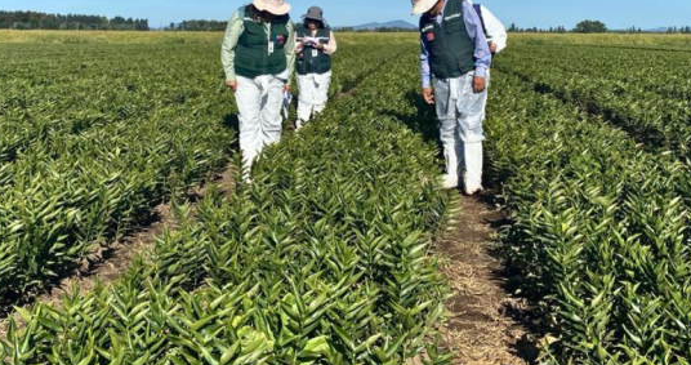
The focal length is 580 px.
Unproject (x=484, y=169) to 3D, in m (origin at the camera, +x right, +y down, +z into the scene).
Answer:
(2.10, -0.19, 8.79)

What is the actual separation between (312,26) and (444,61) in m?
4.78

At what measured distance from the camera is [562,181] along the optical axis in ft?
20.2

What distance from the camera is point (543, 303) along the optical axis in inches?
153

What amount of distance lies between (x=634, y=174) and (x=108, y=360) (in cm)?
534

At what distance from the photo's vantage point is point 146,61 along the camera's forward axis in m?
30.9

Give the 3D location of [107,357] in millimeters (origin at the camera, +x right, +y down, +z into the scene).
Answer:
(-1034, 763, 2538)

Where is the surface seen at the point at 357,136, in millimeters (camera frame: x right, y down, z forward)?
(178, -664, 8367)

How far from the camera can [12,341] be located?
2616 mm

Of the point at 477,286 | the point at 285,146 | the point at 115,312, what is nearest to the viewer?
the point at 115,312

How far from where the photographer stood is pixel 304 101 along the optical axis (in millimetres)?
12136

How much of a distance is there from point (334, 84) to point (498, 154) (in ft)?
34.6

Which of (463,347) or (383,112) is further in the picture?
(383,112)

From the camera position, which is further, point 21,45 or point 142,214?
point 21,45

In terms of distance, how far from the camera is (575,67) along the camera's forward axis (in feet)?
84.8

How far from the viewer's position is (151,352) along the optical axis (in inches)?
105

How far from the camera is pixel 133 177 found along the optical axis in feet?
18.6

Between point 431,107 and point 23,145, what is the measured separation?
26.5 feet

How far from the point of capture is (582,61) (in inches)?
1202

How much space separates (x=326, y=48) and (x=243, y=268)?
8.34 meters

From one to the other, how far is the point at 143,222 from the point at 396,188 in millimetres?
2804

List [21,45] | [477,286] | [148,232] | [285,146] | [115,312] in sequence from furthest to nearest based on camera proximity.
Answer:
1. [21,45]
2. [285,146]
3. [148,232]
4. [477,286]
5. [115,312]

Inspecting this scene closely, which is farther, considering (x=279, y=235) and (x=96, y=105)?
(x=96, y=105)
